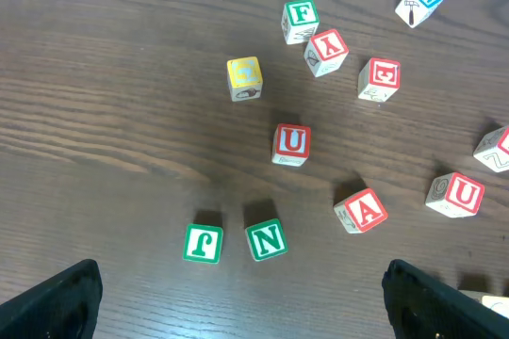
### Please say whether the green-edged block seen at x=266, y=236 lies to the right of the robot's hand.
yes

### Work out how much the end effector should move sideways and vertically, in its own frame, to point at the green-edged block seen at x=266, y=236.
You'd move 2 cm to the right and 9 cm down.

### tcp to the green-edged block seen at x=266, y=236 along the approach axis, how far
14 cm from the fingertips.

